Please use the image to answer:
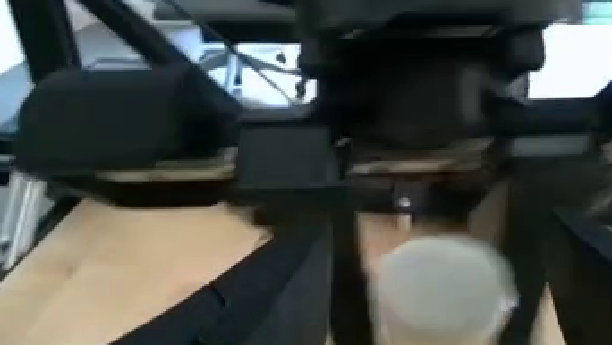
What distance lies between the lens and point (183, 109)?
0.425ft

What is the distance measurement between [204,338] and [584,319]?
57 mm

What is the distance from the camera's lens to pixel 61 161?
0.129 metres

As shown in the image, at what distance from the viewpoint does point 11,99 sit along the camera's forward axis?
2.787 metres

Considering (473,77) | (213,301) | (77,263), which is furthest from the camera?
(77,263)

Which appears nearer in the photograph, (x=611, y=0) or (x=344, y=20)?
(x=344, y=20)

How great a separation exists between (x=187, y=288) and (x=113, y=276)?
0.207 ft

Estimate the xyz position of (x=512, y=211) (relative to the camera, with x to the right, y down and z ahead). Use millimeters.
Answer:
(48, 9, 129)

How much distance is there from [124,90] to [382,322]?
0.073m

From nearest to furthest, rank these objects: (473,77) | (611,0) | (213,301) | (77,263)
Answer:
(213,301) → (473,77) → (77,263) → (611,0)

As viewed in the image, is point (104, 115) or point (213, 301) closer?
point (213, 301)

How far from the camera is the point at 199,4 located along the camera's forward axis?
0.860 m

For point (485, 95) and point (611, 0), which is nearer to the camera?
point (485, 95)

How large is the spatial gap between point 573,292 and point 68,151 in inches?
4.04

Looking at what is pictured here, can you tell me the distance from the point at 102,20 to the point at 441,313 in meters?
0.448

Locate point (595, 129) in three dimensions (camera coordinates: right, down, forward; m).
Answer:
(0.077, -0.011, 0.144)

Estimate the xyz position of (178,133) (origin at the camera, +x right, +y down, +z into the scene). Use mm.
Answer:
(-27, -9, 129)

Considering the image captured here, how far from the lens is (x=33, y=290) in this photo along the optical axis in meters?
0.477

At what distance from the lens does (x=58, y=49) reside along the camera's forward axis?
0.510 m

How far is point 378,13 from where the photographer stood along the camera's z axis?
0.087 m

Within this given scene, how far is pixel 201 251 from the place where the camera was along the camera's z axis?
1.636ft

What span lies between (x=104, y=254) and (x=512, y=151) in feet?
1.422

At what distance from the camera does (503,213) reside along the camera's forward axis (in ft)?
0.428
